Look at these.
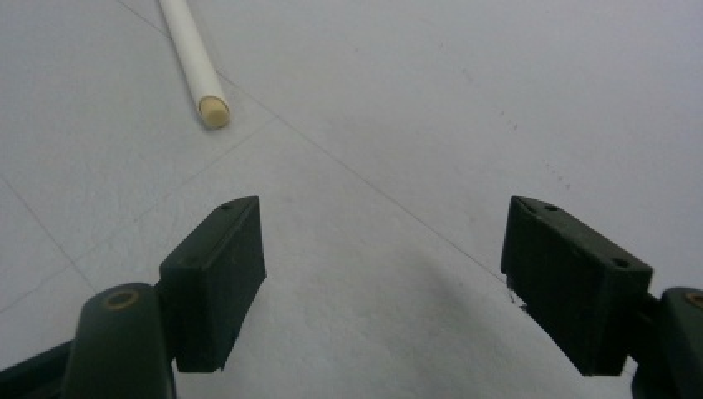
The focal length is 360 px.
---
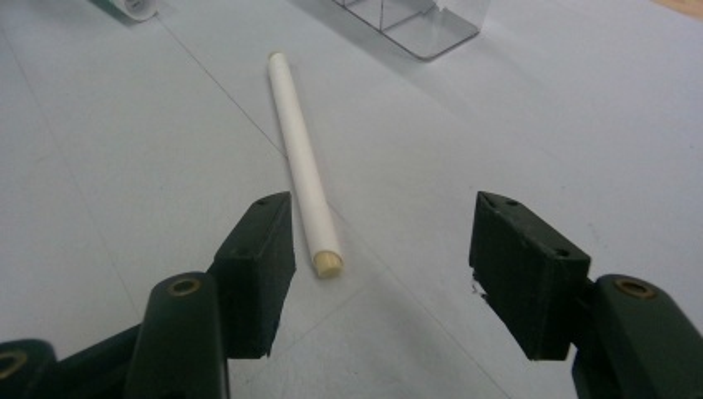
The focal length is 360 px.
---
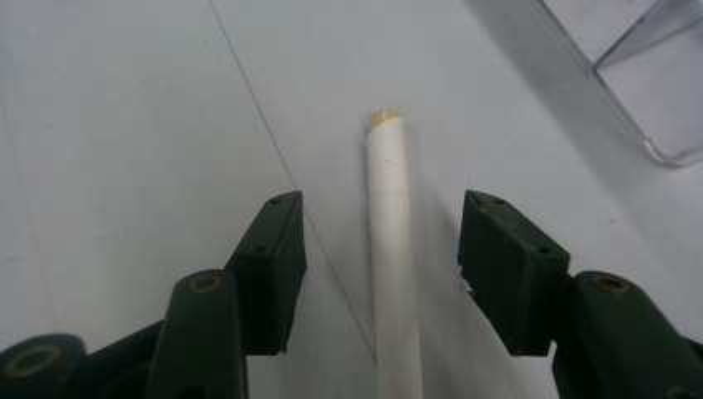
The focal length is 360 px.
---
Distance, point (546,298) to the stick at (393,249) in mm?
I get 48 millimeters.
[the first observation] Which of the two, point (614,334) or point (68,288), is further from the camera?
I think point (68,288).
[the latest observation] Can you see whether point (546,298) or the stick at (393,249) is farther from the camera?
The stick at (393,249), it's more distant.
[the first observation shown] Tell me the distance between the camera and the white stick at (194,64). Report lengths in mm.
Roughly 159 millimeters from the viewpoint.
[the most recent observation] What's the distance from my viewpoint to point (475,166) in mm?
Its depth is about 123 millimeters.
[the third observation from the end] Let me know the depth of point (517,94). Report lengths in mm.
It's about 178 millimeters away.
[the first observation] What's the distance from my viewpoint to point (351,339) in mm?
Point (351,339) sits about 112 millimeters away.
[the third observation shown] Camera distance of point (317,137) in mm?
Roughly 129 millimeters from the viewpoint.
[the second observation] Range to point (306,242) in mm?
162 millimeters or so.
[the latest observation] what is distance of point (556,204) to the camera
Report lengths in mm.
Roughly 118 millimeters.
